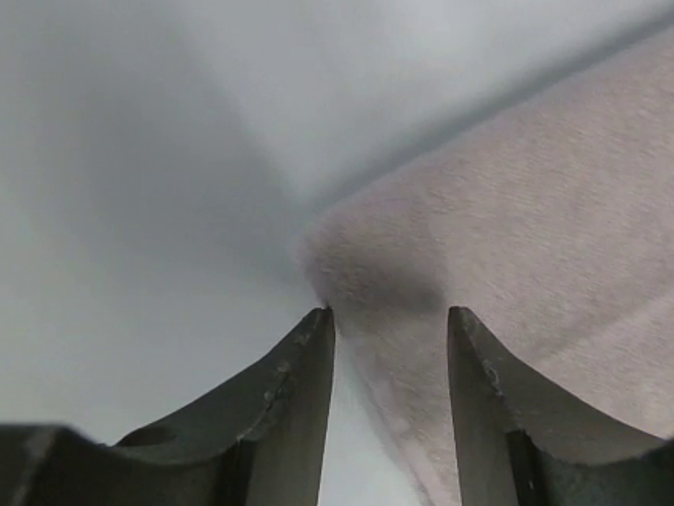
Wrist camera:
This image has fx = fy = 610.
How far back from the lens is the towel located at (x=624, y=217)? Measure in cm. Reply in plain English.
About 15.7 centimetres.
What's the range from the camera to point (x=241, y=413)? Measure in cm. Reply in plain English.
Roughly 8.4 centimetres.
Estimate depth: point (x=571, y=69). Measure in cm. Reply in plain English.
Close to 15.2 centimetres.
Checking: how far is point (x=130, y=202) from my camera right now? Measure in cm. Reply in plain English.
I'd say 15.6 centimetres.
